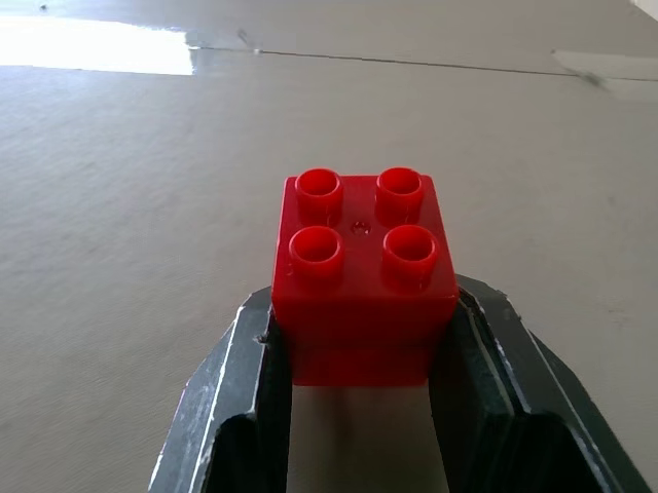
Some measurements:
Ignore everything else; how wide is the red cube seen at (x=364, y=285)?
Roughly 31 mm
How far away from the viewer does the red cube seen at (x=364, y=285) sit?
Roughly 68 mm
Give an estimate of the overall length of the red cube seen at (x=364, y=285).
Roughly 44 mm
